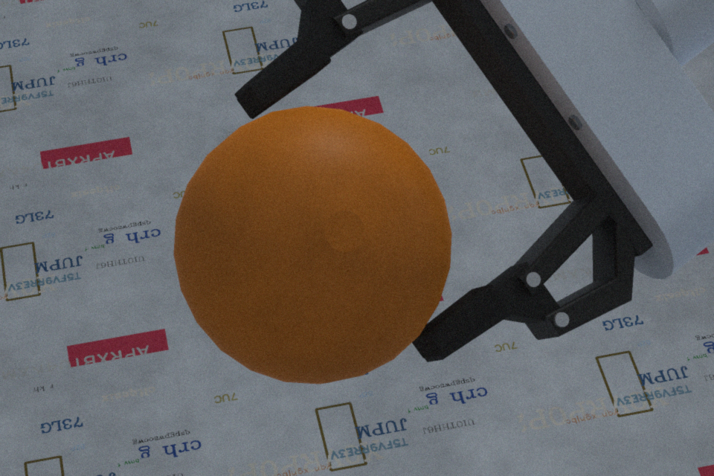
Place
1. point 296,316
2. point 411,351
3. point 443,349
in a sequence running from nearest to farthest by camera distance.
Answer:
point 296,316 < point 443,349 < point 411,351

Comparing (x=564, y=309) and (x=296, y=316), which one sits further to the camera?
(x=564, y=309)

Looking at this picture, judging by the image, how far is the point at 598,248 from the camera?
1.953 feet

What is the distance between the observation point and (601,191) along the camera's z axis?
1.914 feet

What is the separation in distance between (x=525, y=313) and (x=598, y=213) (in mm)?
39

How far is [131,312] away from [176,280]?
53 millimetres

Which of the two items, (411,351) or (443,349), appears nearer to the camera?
(443,349)

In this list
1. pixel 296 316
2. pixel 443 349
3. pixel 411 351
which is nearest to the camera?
pixel 296 316

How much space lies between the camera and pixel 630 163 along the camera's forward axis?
1.883 feet

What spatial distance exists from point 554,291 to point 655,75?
1137 millimetres

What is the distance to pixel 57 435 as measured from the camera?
1615 millimetres

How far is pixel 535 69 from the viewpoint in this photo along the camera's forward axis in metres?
0.579

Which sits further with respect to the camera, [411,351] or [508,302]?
[411,351]

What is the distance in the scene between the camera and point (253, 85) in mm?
559

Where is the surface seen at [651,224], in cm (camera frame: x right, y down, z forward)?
(9.0, -0.4, 57.8)

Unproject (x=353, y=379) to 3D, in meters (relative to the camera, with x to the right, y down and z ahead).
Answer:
(-0.003, 0.123, 1.647)

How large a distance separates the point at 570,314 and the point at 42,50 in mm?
1440

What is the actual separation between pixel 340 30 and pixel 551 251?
0.303ft

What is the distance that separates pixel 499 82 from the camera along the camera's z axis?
0.591 meters

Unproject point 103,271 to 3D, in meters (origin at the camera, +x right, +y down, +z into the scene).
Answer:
(-0.233, 0.031, 1.739)

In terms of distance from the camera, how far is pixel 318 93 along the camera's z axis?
6.204ft

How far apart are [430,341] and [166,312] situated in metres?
1.156

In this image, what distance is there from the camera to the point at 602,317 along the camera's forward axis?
1686mm
